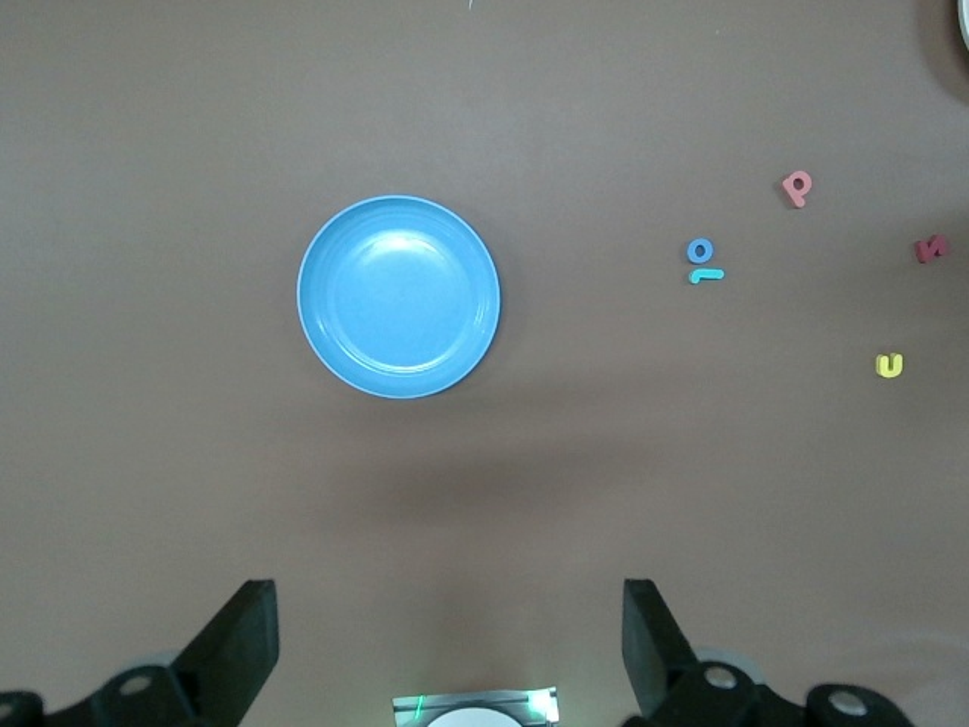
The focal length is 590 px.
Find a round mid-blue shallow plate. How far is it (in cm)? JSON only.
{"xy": [398, 294], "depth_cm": 58.8}
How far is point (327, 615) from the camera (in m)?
0.666
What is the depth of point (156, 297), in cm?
59.3
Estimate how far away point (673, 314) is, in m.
0.601
